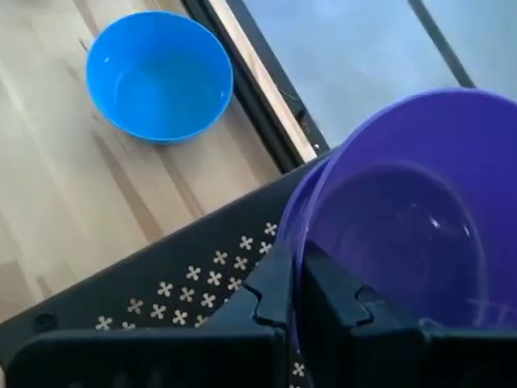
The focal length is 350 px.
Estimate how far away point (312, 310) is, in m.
0.081
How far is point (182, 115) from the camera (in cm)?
33.1
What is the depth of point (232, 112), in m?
0.350
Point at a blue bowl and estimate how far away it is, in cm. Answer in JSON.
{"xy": [159, 69], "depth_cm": 33.3}
